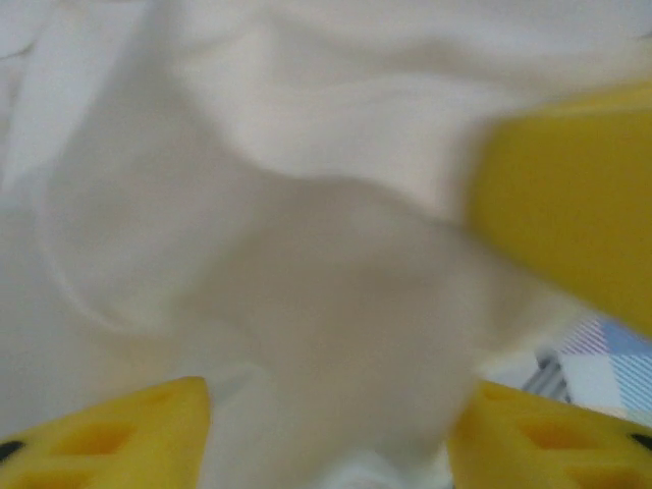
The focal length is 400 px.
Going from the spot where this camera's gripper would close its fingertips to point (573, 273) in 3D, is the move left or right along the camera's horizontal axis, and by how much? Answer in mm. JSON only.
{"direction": "right", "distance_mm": 29}

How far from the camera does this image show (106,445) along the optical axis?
2.87 inches

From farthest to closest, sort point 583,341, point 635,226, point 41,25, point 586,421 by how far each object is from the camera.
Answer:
point 583,341 > point 41,25 > point 586,421 > point 635,226

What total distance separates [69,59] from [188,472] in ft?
0.925

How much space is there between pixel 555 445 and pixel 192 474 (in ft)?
0.235

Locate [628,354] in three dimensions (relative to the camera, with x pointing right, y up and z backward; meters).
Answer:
(0.467, -0.164, -0.600)

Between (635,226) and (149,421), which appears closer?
(635,226)

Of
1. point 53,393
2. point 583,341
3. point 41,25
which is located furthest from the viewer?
point 583,341

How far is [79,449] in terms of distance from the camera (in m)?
0.070

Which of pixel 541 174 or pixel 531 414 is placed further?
pixel 531 414

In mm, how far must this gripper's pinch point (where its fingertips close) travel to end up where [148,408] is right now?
38

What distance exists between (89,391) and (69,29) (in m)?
0.235

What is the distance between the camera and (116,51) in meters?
0.281

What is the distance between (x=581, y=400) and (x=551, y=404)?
0.740 metres

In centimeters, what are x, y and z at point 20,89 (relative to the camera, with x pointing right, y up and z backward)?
(-17.4, 9.1, -23.0)

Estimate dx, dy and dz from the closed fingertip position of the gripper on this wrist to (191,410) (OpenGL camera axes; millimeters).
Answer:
(-28, 1, 10)

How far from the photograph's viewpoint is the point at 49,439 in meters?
0.065

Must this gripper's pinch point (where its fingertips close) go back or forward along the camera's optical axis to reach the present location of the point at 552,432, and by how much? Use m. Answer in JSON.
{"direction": "back", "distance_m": 0.021}

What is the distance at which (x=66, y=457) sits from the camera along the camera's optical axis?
0.197ft

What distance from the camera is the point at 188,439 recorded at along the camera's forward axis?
0.082 metres

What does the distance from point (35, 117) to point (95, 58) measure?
7.0 cm

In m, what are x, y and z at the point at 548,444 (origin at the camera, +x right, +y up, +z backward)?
(0.042, -0.037, -0.073)

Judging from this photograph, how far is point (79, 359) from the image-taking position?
0.230 metres

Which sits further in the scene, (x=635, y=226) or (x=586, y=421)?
(x=586, y=421)

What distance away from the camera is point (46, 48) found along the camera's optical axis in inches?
9.95

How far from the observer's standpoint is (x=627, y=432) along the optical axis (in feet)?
0.211
